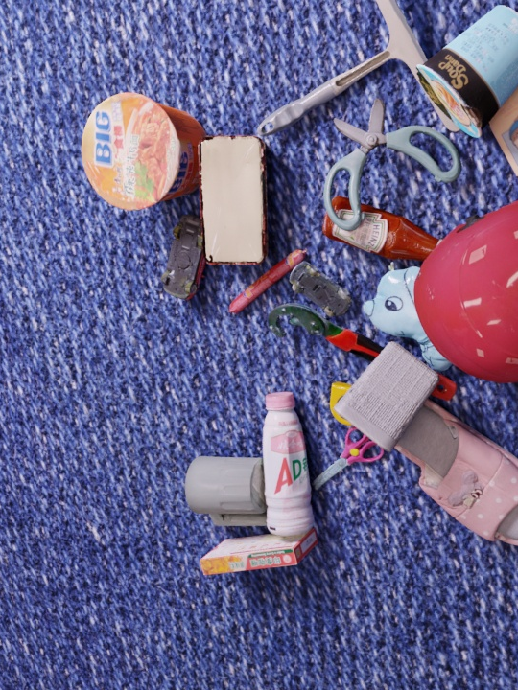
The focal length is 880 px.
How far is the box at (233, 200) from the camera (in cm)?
116.6
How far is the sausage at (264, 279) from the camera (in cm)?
122.0
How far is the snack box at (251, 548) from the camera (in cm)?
127.4
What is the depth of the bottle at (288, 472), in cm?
123.9
